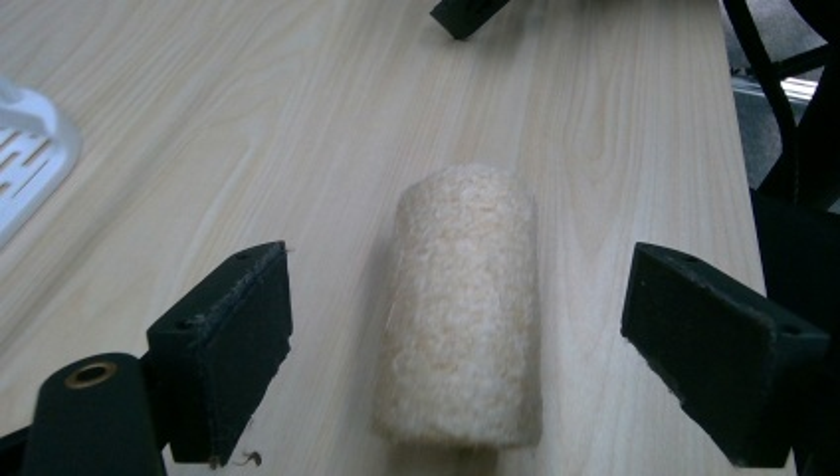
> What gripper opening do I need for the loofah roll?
4.2 cm
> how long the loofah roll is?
7.9 cm
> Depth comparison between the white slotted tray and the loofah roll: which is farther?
the white slotted tray
